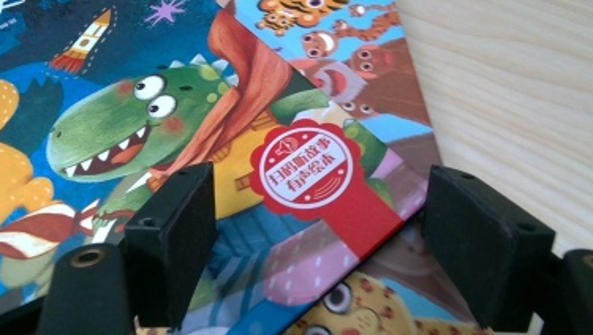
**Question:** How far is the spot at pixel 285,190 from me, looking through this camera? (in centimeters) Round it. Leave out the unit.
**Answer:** 10

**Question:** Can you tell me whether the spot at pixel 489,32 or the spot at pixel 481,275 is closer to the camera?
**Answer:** spot at pixel 481,275

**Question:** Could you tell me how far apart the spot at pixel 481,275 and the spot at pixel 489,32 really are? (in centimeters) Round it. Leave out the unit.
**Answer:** 16

